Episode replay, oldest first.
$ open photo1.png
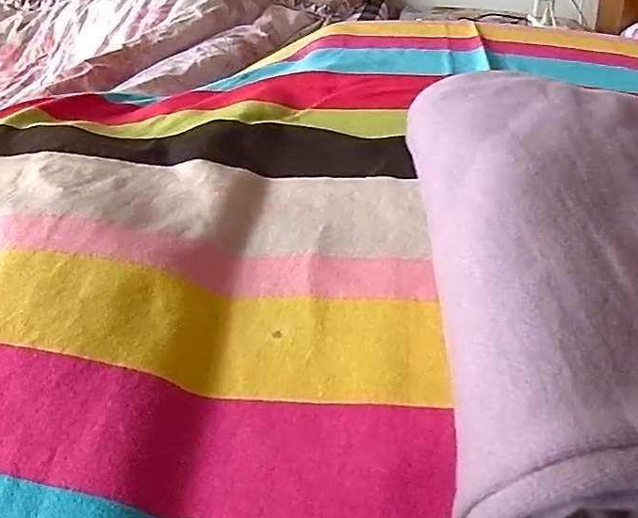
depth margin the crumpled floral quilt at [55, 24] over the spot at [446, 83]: 98.3 cm
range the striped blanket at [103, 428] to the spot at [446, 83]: 18.7 cm
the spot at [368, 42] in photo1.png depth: 45.7 cm
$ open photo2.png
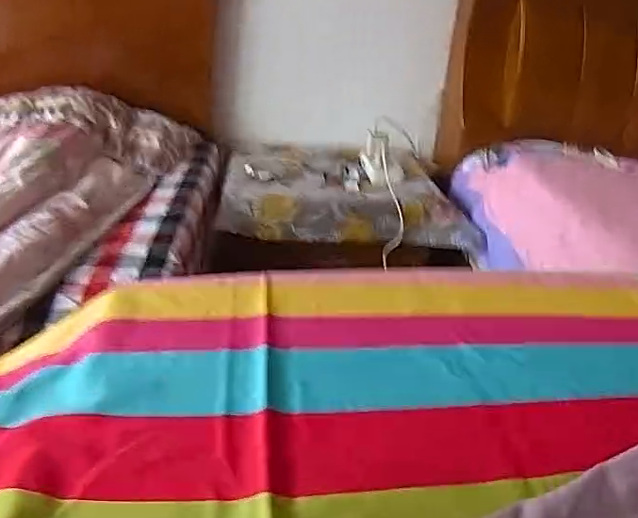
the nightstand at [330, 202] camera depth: 121.7 cm
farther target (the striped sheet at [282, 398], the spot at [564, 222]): the spot at [564, 222]
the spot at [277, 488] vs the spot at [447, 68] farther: the spot at [447, 68]
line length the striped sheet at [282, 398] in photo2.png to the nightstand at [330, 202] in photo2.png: 89.0 cm
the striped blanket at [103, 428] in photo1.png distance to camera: 15.5 cm
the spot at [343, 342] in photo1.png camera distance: 18.1 cm
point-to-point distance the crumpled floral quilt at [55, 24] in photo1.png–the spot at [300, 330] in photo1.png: 135.5 cm
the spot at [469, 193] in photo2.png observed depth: 133.7 cm
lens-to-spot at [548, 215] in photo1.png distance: 15.8 cm
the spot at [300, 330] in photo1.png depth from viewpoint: 18.8 cm
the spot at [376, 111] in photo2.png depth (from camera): 155.6 cm
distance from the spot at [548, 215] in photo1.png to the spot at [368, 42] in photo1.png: 34.2 cm
